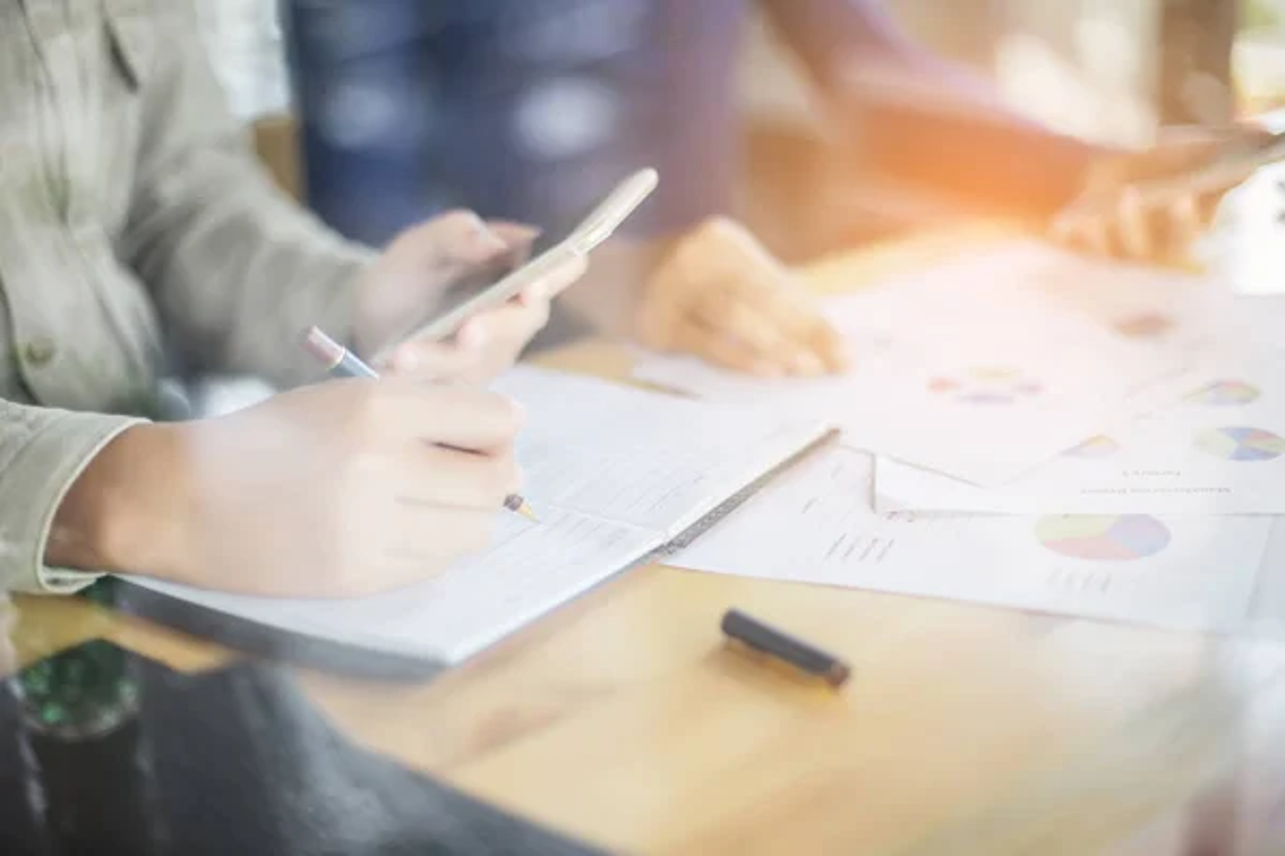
(1) Length of the straight line joining the spiral notebook at x=577, y=540 and the white smartphone at x=545, y=260?
Solution: 13.2 cm
(2) Could you estimate how much farther the white smartphone at x=545, y=260 is from the camera than the black marker at x=784, y=647?
Solution: 12.7 cm
(3) Checking: how far is the spiral notebook at x=577, y=540 from my camera right now?
Solution: 89.0 cm
(4) distance from camera to the pen at x=360, y=369?
Solution: 90.6 cm
